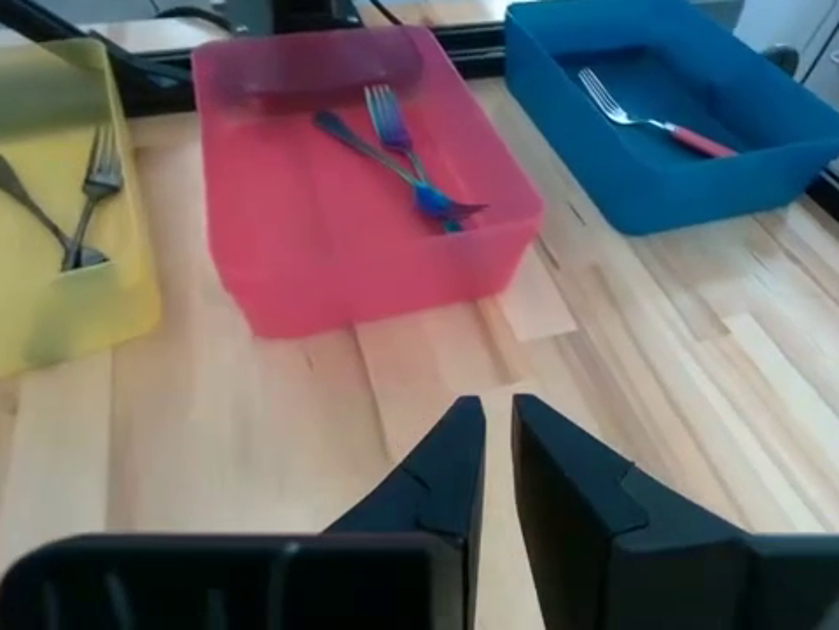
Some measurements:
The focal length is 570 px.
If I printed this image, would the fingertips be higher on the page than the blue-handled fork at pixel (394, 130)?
no
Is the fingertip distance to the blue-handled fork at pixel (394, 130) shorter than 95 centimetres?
yes
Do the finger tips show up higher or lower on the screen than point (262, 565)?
higher
